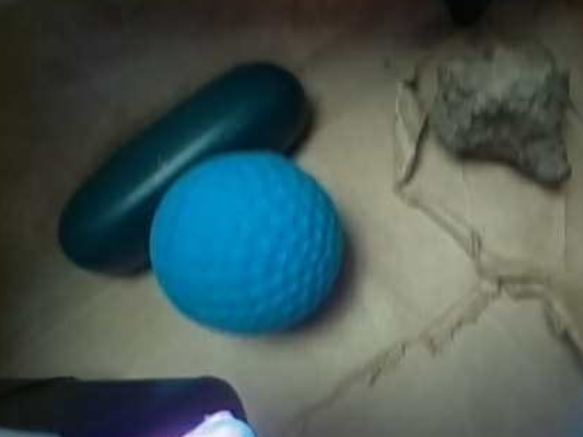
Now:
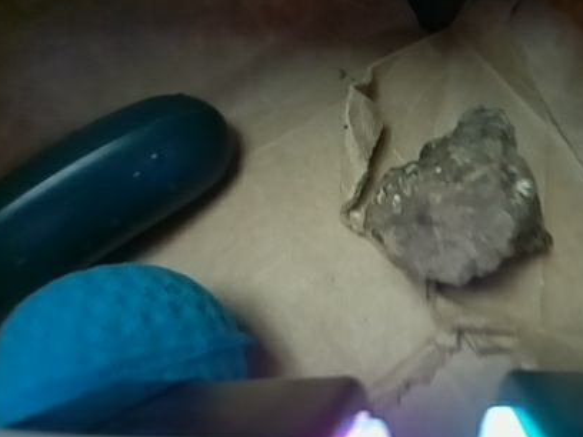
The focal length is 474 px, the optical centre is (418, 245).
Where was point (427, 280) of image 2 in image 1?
[472, 239]
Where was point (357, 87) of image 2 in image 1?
[404, 82]
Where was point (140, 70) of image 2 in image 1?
[217, 65]
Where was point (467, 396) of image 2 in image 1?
[506, 331]
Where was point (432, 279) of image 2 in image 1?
[475, 237]
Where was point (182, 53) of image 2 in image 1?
[251, 49]
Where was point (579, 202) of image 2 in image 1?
out of view
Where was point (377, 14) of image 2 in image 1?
[416, 11]
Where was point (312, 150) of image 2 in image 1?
[366, 132]
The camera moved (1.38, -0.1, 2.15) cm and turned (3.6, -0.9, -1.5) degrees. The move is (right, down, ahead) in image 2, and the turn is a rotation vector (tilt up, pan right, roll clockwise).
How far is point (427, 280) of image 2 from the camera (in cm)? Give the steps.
In image 1: (472, 239)
Lens distortion: small
Without the rotation = (472, 239) rotated by (-3.6, 0.9, 1.5) degrees = (479, 270)
Shift in x = 479 - 427 = 52 px
Pixels from centre = 479 - 418 = 61 px
Depth = (focal length * move right - pixels from centre * move ahead) / shift = (474 * 1.38 - 61 * 2.15) / 52 = (654.12 - 131.15) / 52 = 522.97 / 52 = 10.1 cm
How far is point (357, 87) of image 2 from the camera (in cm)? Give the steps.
In image 1: (404, 82)
Lens distortion: small
Without the rotation = (404, 82) rotated by (-3.6, 0.9, 1.5) degrees = (415, 114)
Shift in x = 415 - 357 = 58 px
Pixels from centre = 415 - 418 = -3 px
Depth = (focal length * move right - pixels from centre * move ahead) / shift = (474 * 1.38 - (-3) * 2.15) / 58 = (654.12 - (-6.45)) / 58 = 660.57 / 58 = 11.4 cm
